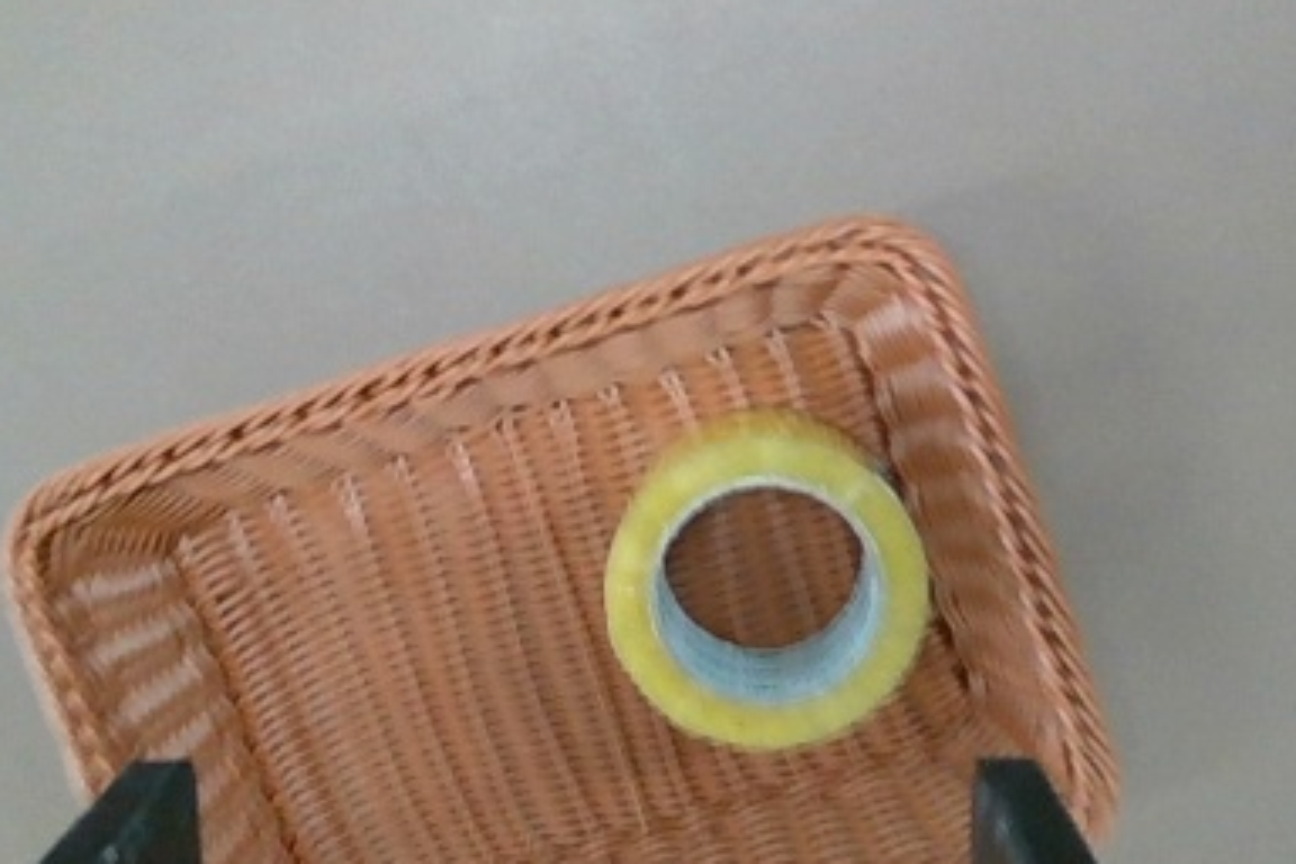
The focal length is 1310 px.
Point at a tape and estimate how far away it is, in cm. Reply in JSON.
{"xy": [734, 693], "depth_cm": 45.3}
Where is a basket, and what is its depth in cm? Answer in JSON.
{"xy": [329, 599], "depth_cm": 50.1}
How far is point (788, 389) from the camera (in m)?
0.493
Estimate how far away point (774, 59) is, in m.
0.488
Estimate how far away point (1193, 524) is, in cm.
49.7
